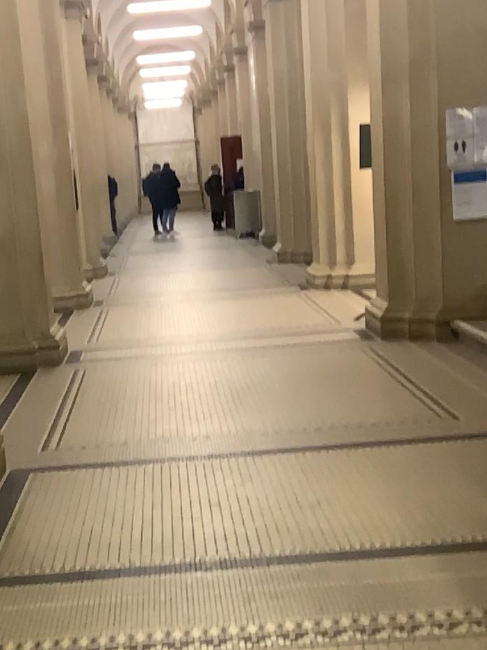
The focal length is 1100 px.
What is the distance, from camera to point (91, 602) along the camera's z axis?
396 centimetres

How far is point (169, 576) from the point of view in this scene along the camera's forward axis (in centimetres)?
423

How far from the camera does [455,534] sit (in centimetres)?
444

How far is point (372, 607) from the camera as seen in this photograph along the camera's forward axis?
3.80 meters
